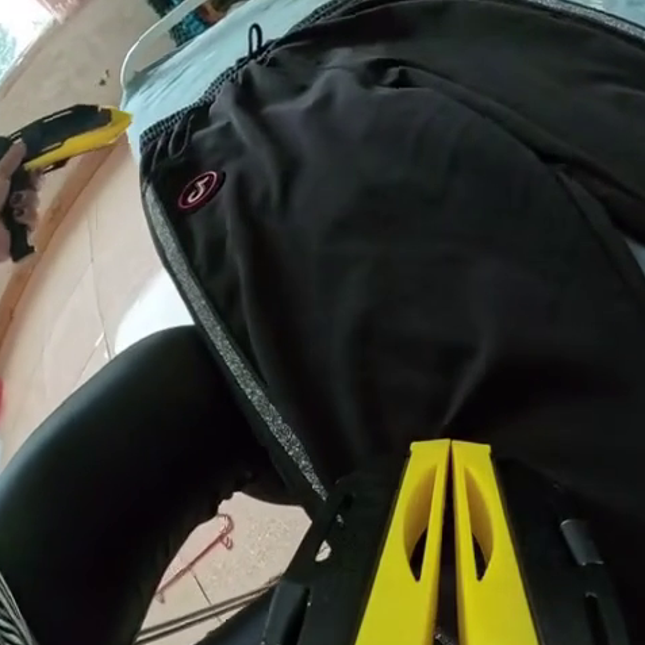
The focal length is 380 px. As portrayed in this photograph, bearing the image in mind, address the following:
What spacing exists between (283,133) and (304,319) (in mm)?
192

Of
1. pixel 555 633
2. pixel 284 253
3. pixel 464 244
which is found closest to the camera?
pixel 555 633

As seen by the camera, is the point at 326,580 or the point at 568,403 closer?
the point at 326,580

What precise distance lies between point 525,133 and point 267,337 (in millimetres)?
209

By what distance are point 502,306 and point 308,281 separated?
0.380 ft

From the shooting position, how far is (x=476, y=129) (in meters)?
0.227

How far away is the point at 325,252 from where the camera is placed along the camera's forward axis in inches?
9.52

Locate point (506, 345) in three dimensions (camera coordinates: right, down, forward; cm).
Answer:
(8.2, 0.7, 16.0)

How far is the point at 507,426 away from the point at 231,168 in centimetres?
30.8

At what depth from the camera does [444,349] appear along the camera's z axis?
180 millimetres

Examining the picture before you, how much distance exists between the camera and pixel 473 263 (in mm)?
194

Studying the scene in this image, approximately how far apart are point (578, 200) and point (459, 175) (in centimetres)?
7.1

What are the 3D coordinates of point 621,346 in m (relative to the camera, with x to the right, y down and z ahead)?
(0.134, 0.002, 0.139)

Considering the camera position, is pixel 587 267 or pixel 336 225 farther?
pixel 336 225

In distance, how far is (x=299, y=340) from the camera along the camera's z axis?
0.732ft

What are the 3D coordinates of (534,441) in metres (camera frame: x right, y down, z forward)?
(0.093, 0.049, 0.143)

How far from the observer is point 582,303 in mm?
156

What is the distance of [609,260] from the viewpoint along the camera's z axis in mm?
159

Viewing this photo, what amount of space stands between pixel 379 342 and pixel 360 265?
0.050 meters

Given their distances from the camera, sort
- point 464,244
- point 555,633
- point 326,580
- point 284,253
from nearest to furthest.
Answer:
point 555,633 < point 326,580 < point 464,244 < point 284,253

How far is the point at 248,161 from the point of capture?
33.1 centimetres

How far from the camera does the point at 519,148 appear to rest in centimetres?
20.8

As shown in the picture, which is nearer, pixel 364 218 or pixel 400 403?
pixel 400 403
